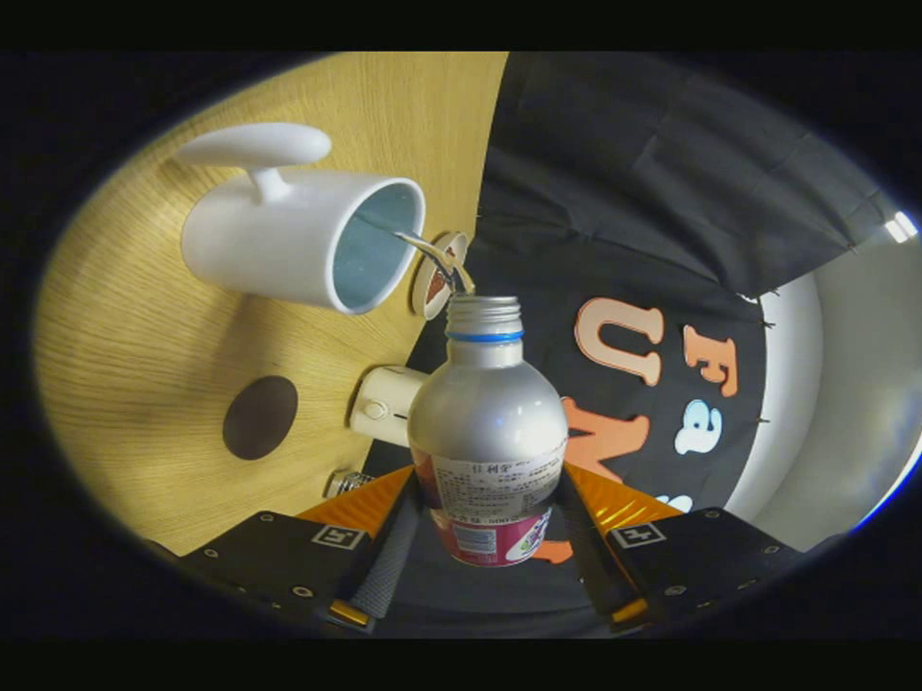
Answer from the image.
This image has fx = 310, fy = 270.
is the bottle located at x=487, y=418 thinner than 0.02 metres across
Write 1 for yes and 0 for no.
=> 0
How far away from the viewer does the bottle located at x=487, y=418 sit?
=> 10.3 centimetres
